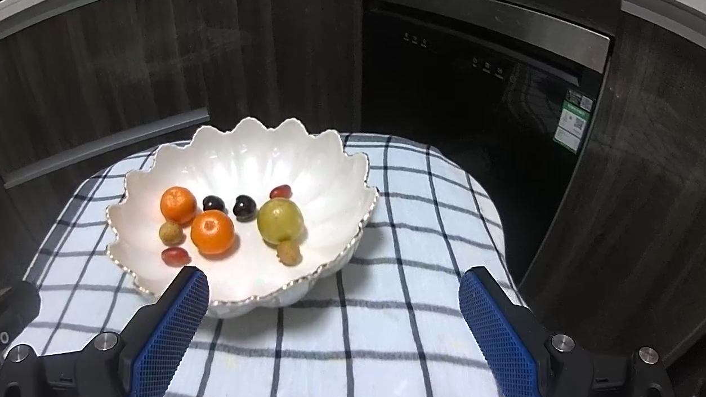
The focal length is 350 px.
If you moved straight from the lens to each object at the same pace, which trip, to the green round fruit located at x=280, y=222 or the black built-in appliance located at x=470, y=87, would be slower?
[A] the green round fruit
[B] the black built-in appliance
[B]
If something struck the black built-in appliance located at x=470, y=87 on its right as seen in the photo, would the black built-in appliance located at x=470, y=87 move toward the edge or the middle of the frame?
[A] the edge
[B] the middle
[B]
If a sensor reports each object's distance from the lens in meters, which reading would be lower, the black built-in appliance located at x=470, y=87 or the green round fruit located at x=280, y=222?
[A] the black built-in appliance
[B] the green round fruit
[B]
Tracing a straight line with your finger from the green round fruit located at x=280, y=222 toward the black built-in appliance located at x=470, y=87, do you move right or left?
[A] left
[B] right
[B]
